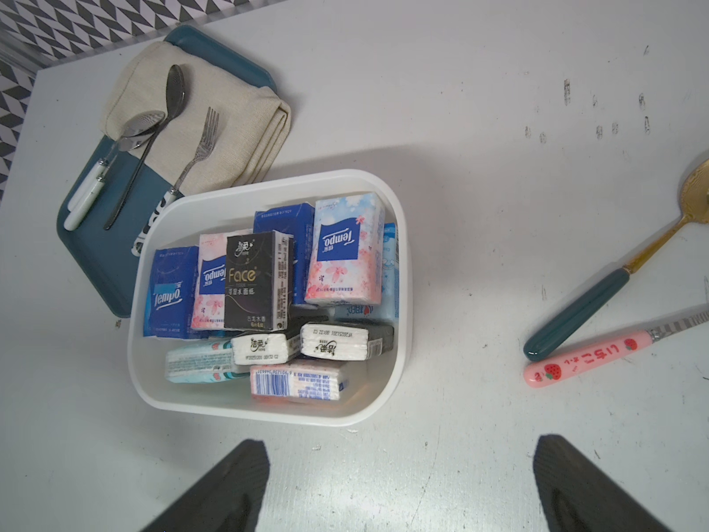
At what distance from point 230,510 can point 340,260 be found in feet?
0.50

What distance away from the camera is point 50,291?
1.393 feet

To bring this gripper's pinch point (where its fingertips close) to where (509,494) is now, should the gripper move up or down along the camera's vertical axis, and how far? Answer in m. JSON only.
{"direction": "down", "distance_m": 0.098}

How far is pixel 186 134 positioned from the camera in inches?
14.10

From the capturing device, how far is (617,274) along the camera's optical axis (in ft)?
0.64

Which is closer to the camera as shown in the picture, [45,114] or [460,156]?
[460,156]

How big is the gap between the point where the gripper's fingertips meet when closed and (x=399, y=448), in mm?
166

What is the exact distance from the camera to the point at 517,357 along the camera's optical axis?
215 mm

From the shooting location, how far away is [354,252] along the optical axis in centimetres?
21.0

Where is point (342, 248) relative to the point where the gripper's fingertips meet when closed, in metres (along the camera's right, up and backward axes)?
(-0.019, 0.065, -0.121)

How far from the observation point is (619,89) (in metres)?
0.22

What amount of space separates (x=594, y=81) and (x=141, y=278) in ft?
1.36

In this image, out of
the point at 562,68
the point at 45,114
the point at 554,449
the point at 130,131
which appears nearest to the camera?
the point at 554,449

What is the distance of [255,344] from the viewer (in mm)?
221

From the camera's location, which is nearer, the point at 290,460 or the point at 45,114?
the point at 290,460

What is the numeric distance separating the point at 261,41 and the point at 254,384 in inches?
14.51

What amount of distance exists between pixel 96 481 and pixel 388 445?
0.33 metres

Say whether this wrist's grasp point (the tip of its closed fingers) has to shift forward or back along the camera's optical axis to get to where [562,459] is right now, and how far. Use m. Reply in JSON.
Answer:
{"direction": "back", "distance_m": 0.020}

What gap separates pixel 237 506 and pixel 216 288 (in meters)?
0.20

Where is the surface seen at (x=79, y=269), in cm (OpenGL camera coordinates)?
(-35.3, -0.5, -41.1)

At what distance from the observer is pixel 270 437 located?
27.2cm

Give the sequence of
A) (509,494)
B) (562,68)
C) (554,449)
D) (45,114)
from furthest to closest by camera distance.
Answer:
(45,114)
(562,68)
(509,494)
(554,449)

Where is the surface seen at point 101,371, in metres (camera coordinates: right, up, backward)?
(-0.291, -0.115, -0.362)

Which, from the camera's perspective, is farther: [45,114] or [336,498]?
[45,114]

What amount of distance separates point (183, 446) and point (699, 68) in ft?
1.73

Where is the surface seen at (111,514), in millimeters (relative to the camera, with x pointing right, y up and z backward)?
(-250, -239, -319)

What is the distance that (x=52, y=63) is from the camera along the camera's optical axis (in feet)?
1.83
